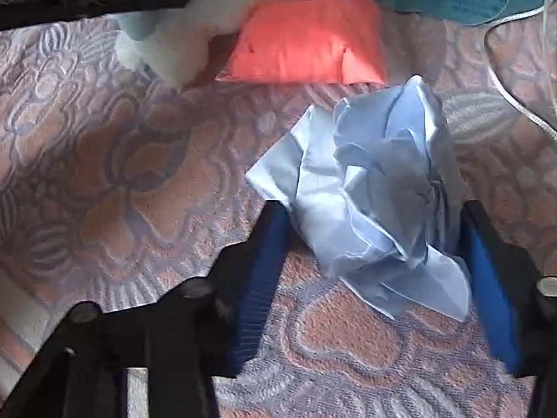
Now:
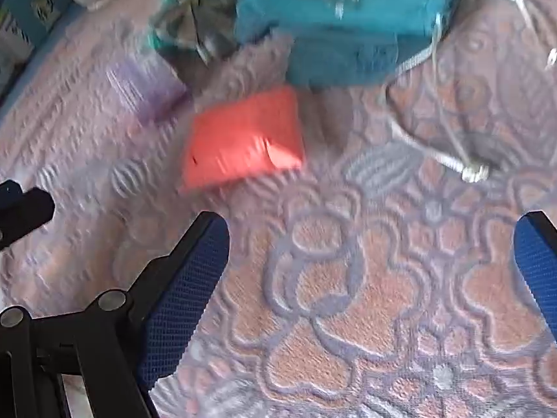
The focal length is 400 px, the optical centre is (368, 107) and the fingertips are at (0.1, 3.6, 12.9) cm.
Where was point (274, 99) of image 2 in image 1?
[358, 6]
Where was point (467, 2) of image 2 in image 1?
out of view
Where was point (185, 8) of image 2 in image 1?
out of view
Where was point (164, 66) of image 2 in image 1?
out of view
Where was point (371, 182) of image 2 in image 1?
[460, 129]
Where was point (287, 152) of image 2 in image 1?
[367, 66]
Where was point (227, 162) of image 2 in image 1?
[290, 60]
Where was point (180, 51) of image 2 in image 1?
out of view
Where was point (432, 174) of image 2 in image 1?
[527, 138]
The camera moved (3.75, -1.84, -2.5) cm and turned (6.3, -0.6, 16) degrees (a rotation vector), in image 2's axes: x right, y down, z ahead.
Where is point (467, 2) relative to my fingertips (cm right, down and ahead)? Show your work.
In image 1: out of view, so can't triangulate
Depth ≈ 23.4 cm
Right of the camera ≈ 6.1 cm
Down from the camera ≈ -6.4 cm
Offset = (right, down, depth) − fingertips = (6.1, -6.4, 23.4) − (0.1, 3.6, 12.9) = (6.0, -10.0, 10.5) cm
Between the fingers? no
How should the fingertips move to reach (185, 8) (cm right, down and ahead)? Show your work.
In image 1: out of view, so can't triangulate
Depth ≈ 24.1 cm
Right of the camera ≈ -12.2 cm
Down from the camera ≈ -6.6 cm
Offset = (right, down, depth) − fingertips = (-12.2, -6.6, 24.1) − (0.1, 3.6, 12.9) = (-12.3, -10.2, 11.2) cm
Between the fingers? no
